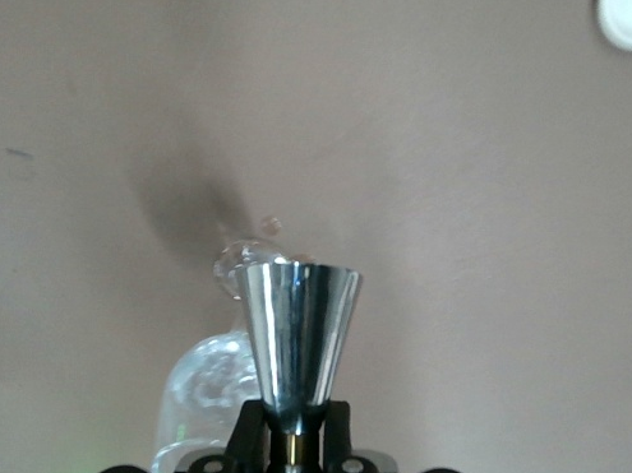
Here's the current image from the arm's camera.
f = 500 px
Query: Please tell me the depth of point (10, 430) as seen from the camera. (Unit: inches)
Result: 22.5 in
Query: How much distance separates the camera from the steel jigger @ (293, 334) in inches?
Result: 5.9 in
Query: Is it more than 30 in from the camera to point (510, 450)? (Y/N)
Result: N
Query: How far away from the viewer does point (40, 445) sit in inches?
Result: 23.1 in
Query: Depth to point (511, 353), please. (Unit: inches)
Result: 19.0 in
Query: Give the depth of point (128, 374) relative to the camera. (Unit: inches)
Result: 20.3 in
